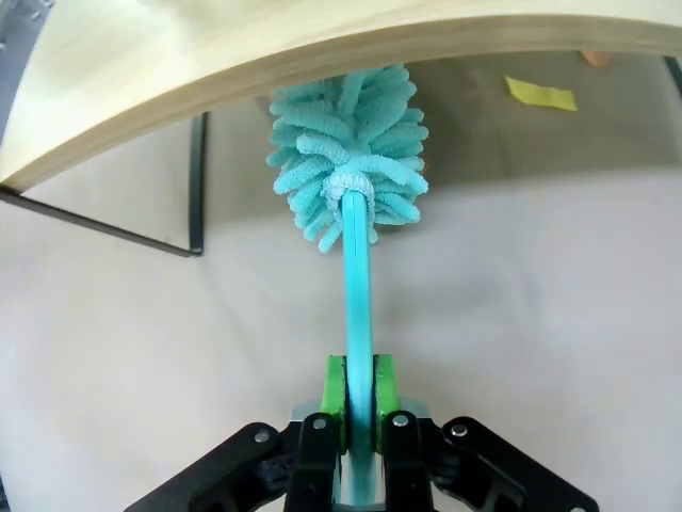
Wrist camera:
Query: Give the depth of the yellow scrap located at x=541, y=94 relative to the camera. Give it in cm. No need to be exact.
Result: 21 cm
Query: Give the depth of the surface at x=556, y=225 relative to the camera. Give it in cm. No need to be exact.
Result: 20 cm
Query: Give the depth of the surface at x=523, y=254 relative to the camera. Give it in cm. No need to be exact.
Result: 20 cm
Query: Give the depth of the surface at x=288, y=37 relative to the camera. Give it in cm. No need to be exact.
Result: 9 cm
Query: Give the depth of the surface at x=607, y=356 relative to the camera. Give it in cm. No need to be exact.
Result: 18 cm
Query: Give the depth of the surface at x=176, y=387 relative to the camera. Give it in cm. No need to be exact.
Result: 28 cm
